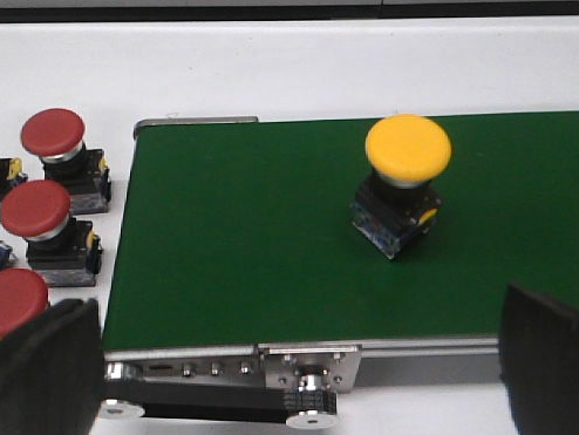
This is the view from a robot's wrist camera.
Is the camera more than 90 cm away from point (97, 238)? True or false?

false

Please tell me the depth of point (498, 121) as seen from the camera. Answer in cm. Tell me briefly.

I'd estimate 36.2 cm.

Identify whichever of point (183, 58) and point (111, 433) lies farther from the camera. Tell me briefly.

Point (183, 58) is the more distant one.

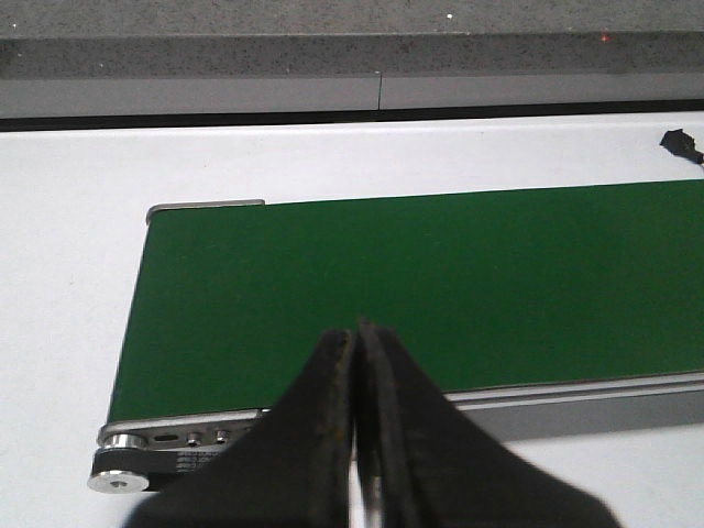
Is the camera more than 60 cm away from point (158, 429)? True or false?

false

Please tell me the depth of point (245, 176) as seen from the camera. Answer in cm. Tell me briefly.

I'd estimate 49.9 cm.

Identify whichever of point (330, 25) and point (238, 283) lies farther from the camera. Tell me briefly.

Point (330, 25) is the more distant one.

